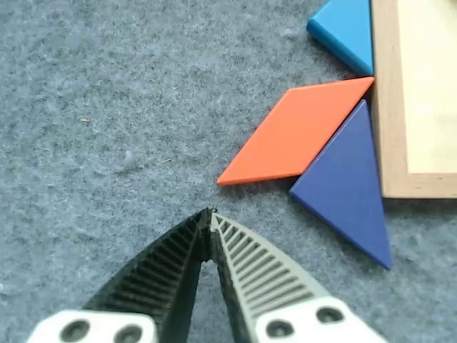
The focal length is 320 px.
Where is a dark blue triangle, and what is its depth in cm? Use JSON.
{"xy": [350, 194], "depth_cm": 12.2}
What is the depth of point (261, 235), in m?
0.133
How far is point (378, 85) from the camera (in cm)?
12.5
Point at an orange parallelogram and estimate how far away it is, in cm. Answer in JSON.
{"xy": [296, 131], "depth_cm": 12.6}
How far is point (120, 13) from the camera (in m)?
0.151
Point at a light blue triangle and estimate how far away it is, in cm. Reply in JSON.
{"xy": [350, 32], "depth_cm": 12.8}
